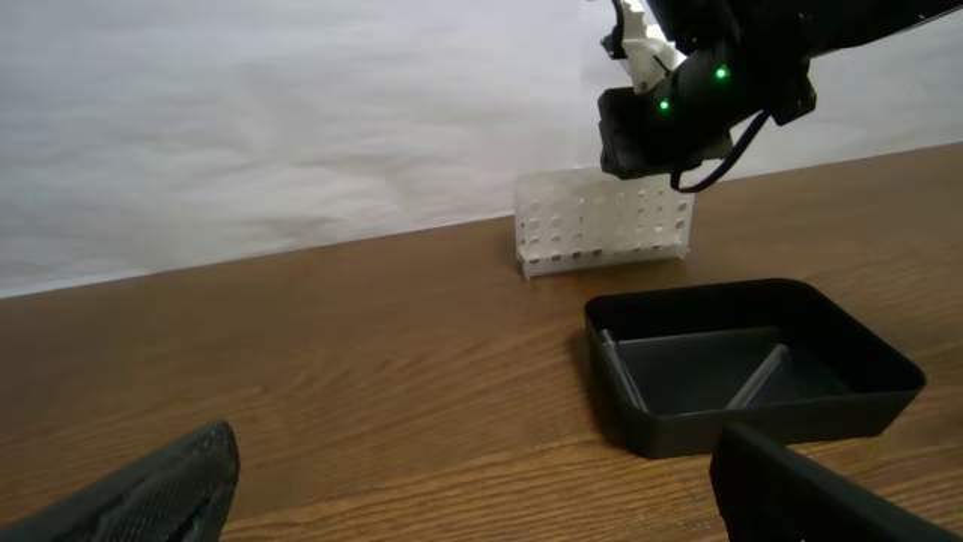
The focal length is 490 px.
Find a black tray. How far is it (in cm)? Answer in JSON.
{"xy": [747, 353], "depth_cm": 38.6}
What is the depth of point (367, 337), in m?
0.441
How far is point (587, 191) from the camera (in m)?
0.474
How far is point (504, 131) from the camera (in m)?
0.609
